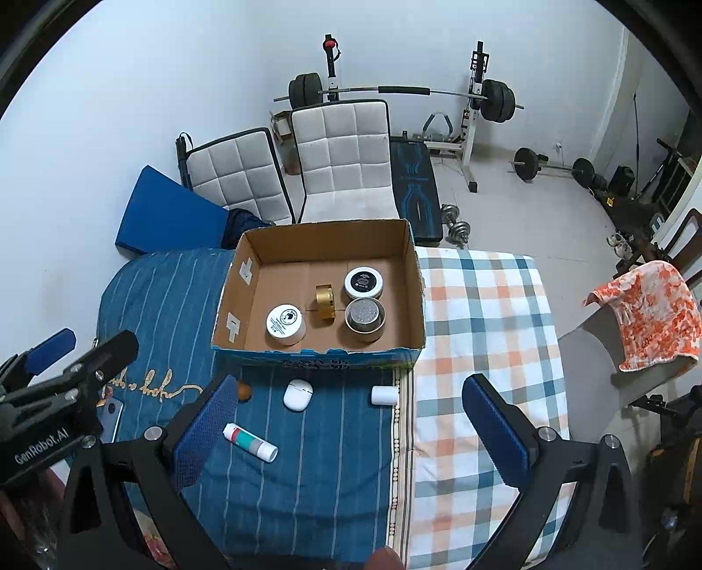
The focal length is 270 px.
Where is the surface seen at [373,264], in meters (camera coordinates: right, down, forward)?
(0.048, -0.068, 0.551)

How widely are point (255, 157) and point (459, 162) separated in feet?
5.541

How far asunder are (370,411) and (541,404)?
31.6cm

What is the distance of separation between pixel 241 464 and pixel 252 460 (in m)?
0.024

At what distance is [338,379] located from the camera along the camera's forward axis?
1.462 feet

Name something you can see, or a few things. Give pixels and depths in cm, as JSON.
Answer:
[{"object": "checked blanket", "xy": [482, 316], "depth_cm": 47.2}]

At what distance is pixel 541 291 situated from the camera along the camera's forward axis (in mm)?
485

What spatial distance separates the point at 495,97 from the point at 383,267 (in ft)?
5.120

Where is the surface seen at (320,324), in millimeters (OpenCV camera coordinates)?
(-53, 49, 500)

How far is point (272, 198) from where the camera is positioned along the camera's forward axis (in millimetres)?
1010

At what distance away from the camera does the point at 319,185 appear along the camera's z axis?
3.666 ft

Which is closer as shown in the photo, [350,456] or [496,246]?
[350,456]

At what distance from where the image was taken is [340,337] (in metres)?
0.484

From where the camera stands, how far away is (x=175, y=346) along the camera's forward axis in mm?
495

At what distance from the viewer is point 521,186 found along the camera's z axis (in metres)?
1.702

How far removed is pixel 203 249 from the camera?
0.633 meters

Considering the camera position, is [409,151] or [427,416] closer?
[427,416]

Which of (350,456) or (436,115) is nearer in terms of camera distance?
(350,456)
